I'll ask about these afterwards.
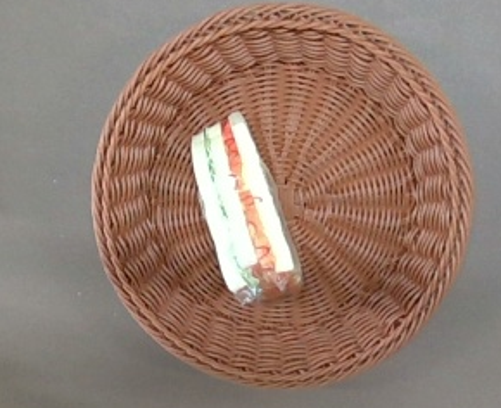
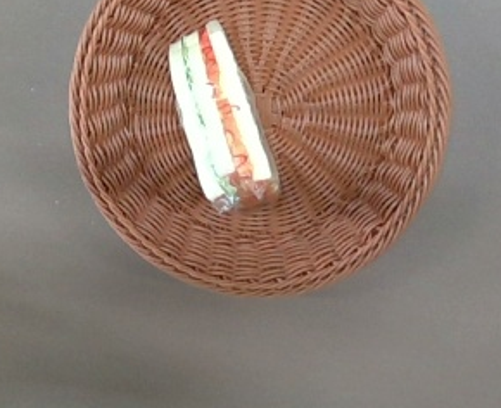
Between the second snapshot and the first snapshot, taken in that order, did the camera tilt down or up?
up

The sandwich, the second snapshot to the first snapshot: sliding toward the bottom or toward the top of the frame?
toward the bottom

